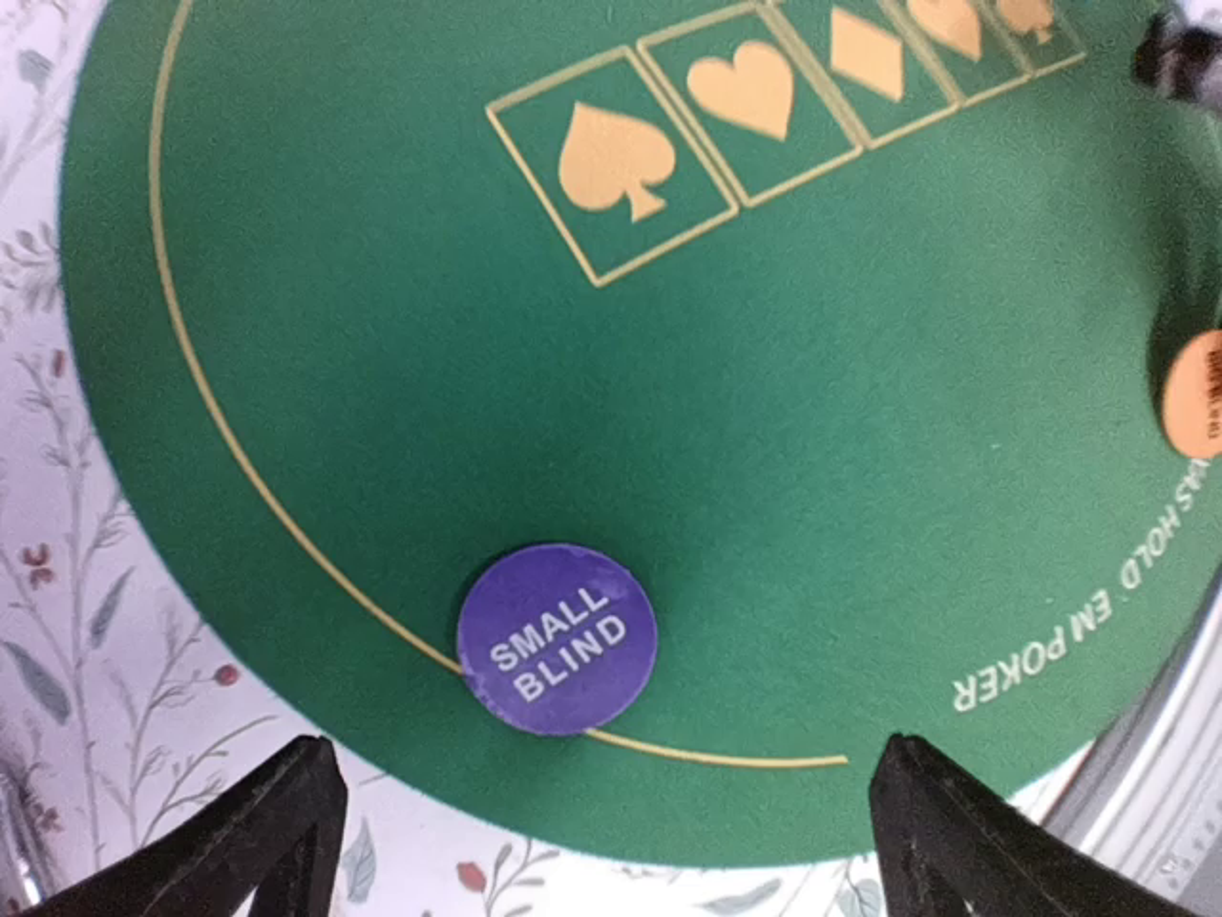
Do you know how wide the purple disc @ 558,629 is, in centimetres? 4.6 cm
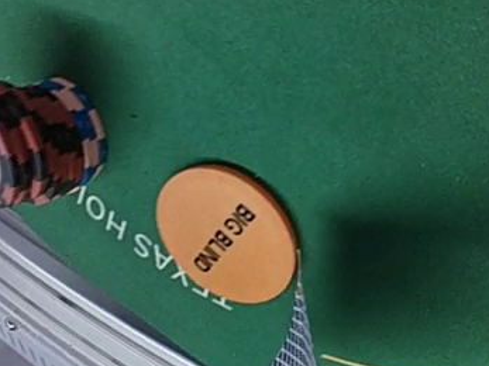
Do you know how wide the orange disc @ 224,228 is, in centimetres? 4.9 cm
